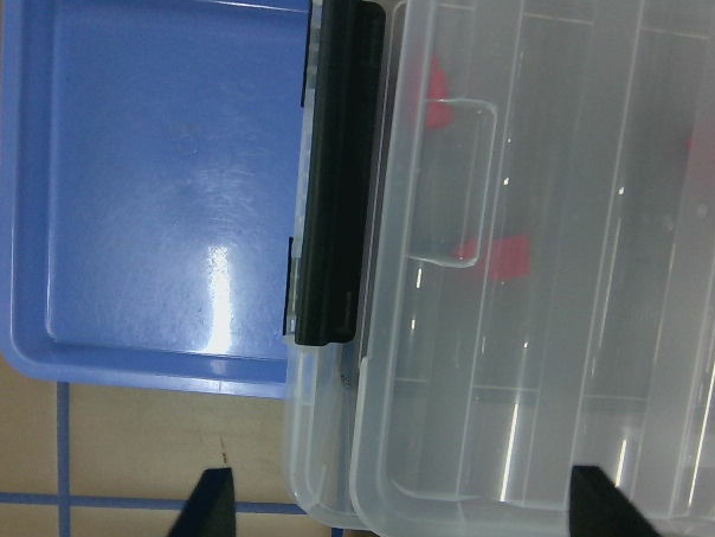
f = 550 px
Input: Give a pixel on the latch, and its distance along the optical axis in cm. (Use can't see it if it's out of view.)
Output: x=329, y=167, 27.6 centimetres
